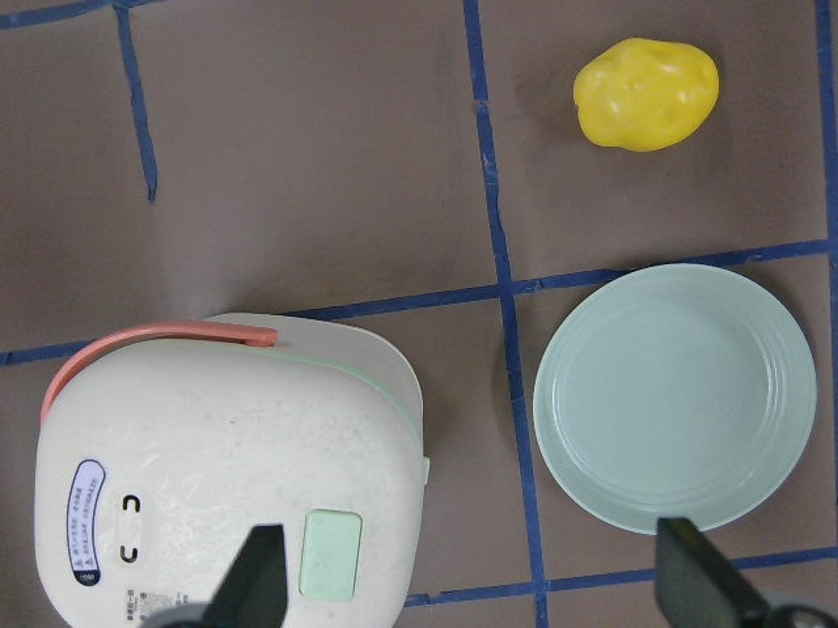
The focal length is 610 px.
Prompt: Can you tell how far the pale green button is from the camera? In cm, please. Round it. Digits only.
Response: 28

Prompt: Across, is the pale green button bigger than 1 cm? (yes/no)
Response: Yes

